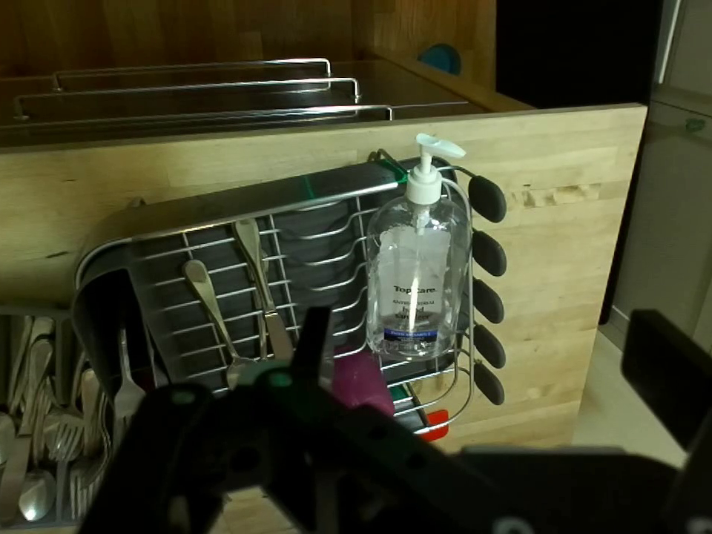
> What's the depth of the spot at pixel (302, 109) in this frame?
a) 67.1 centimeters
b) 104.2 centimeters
a
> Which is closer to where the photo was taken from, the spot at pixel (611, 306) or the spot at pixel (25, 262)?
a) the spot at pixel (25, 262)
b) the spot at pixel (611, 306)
a
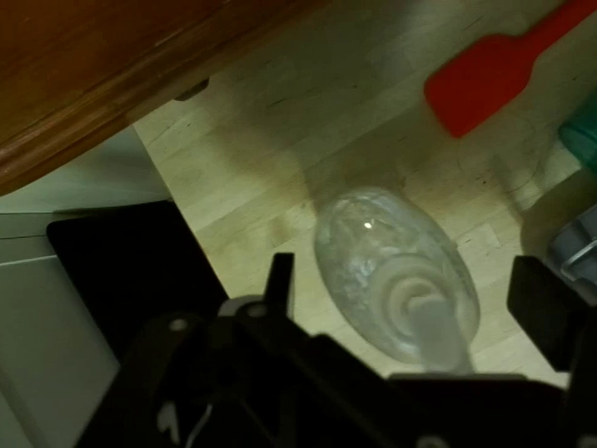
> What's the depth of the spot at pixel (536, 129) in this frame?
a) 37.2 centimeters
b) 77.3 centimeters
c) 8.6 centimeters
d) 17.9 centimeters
a
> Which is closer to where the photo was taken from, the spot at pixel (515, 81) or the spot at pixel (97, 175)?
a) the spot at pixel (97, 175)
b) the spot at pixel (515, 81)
b
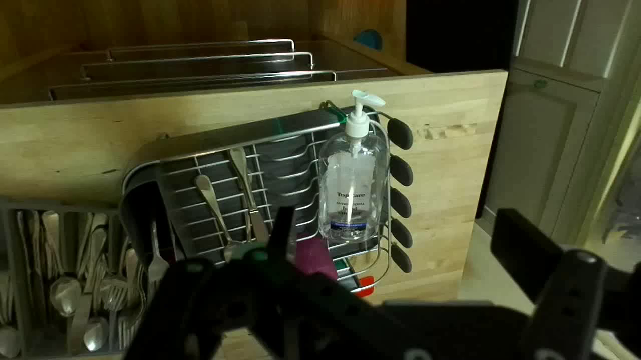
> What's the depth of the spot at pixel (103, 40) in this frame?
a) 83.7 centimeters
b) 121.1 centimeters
b
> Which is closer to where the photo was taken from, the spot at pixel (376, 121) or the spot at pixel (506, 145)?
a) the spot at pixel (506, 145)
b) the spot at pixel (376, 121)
b
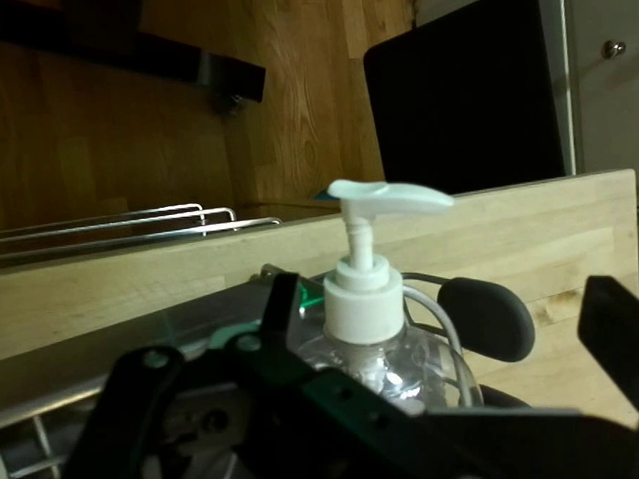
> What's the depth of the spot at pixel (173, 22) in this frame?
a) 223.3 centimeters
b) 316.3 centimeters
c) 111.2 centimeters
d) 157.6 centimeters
c
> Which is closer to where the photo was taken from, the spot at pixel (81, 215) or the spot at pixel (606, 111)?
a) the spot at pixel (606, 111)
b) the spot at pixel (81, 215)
a
